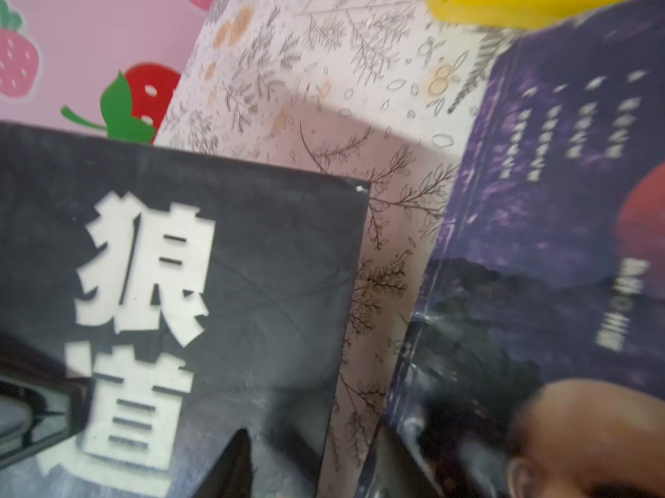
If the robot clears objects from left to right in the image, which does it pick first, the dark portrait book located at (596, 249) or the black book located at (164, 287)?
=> The black book
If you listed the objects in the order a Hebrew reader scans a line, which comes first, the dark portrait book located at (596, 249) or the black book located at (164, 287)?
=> The dark portrait book
